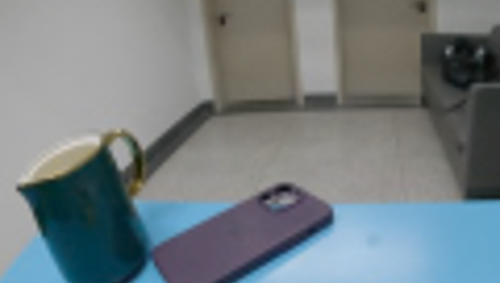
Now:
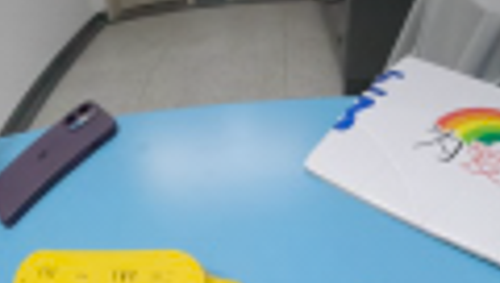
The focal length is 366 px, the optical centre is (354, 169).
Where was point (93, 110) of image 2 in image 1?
[295, 193]
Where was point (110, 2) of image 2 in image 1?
[218, 93]
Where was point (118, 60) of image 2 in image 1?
[229, 152]
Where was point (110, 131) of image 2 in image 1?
[326, 219]
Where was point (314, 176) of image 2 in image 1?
out of view
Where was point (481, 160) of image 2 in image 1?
out of view
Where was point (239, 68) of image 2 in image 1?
[355, 173]
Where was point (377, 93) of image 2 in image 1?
out of view
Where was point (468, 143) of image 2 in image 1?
out of view
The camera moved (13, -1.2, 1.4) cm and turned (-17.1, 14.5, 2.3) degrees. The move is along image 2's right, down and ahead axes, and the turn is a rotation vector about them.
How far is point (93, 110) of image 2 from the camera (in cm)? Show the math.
In image 1: (295, 193)
Lens distortion: too large to triangulate
Estimated depth ≈ 30.9 cm
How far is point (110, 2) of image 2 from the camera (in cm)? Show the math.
In image 1: (218, 93)
Lens distortion: too large to triangulate
Estimated depth ≈ 251.8 cm
